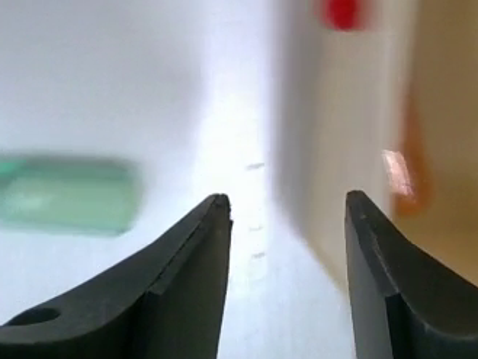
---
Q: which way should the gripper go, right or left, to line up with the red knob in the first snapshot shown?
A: Right
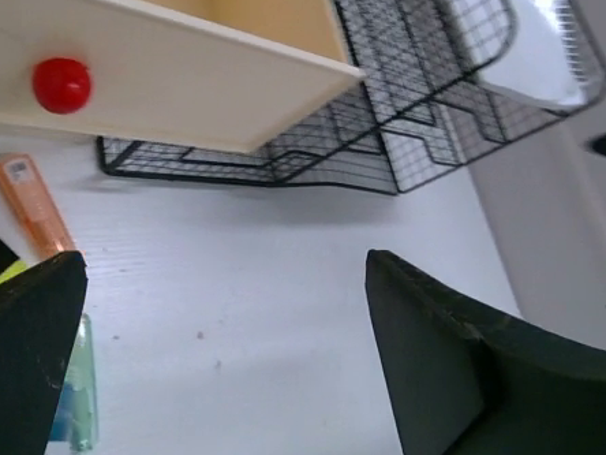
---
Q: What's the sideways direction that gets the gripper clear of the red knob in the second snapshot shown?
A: Right
